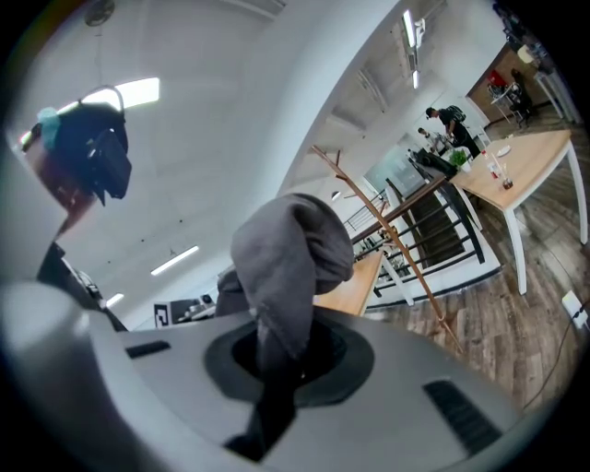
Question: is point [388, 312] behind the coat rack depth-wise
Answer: yes

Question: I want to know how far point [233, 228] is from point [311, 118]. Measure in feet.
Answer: Around 12.5ft.

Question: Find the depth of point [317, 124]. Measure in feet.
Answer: Around 3.6ft.

